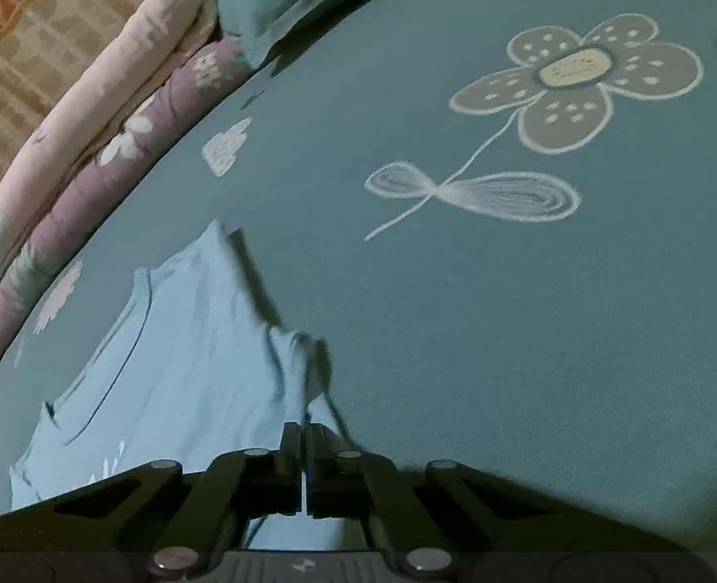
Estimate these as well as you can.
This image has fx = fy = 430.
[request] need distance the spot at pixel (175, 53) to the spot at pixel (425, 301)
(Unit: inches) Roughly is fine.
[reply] 27 inches
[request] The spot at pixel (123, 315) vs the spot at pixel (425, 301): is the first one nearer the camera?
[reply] no
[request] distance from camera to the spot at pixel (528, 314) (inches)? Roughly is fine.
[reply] 6 inches
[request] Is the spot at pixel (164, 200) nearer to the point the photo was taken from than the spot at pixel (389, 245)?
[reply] no
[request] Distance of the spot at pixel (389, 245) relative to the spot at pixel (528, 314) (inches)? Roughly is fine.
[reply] 3 inches
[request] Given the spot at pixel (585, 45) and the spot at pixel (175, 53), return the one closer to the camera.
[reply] the spot at pixel (585, 45)
